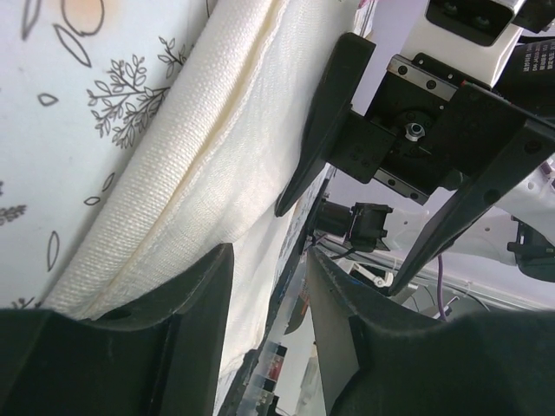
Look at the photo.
Out of point (x=334, y=16) and the cloth at (x=208, y=165), which one is the farther away?
point (x=334, y=16)
Out of point (x=385, y=131) and point (x=192, y=228), which one is the farther away?
point (x=385, y=131)
Out of point (x=546, y=105) and point (x=43, y=248), which one is the farther away?
point (x=546, y=105)
